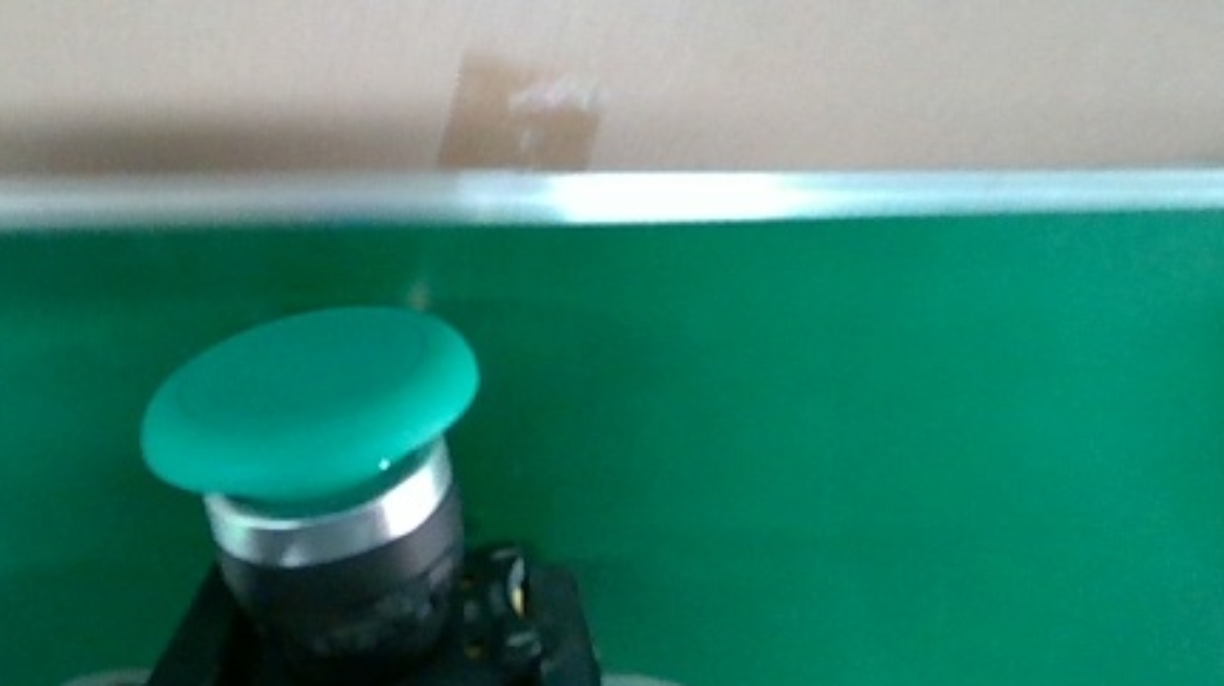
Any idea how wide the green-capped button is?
3.7 cm
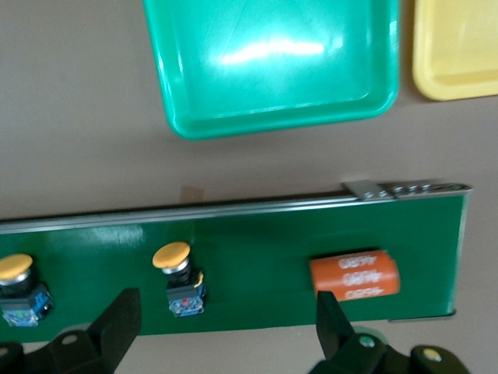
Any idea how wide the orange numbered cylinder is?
4.5 cm
